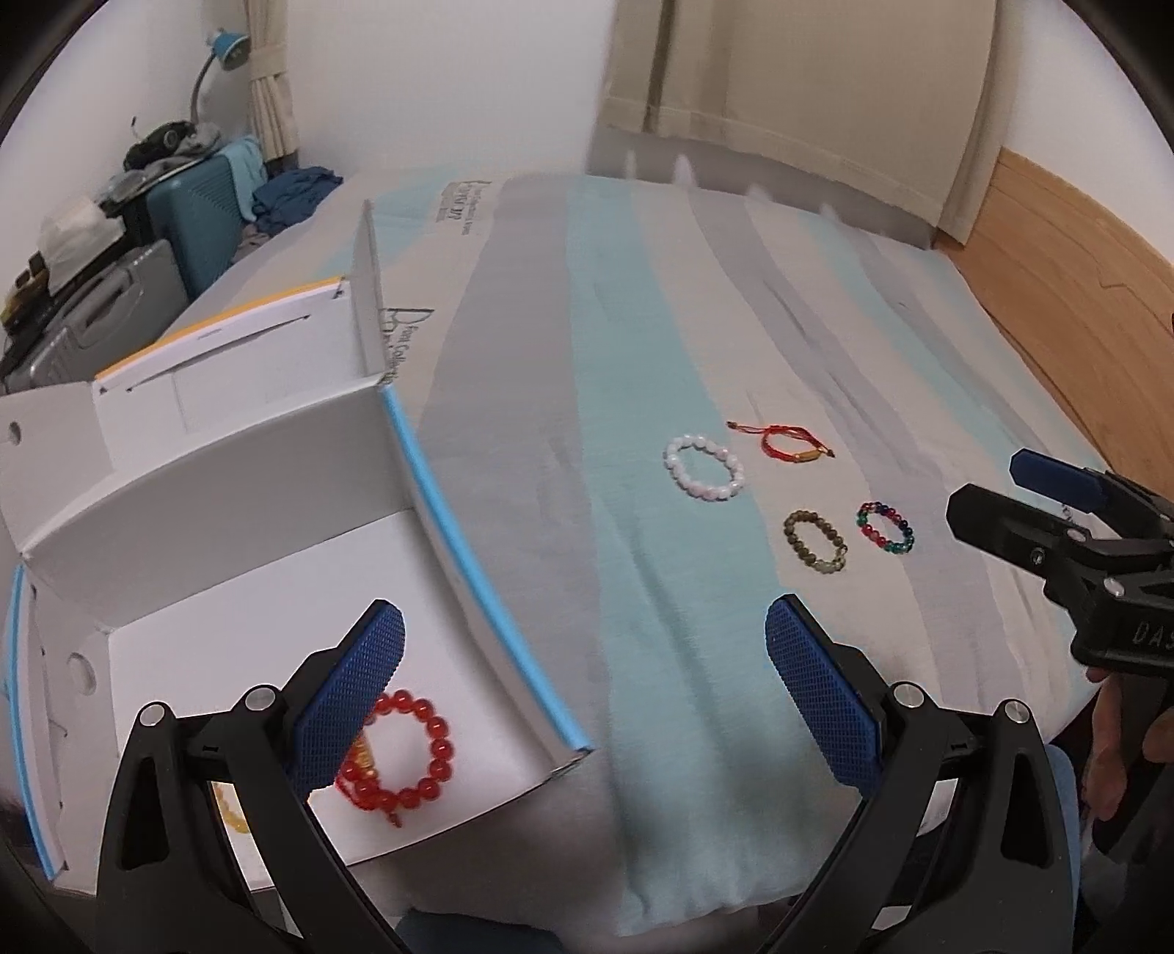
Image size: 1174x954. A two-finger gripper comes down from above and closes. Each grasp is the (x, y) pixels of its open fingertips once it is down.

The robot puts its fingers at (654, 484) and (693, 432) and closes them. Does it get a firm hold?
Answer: No

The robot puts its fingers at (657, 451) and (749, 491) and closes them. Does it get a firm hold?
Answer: Yes

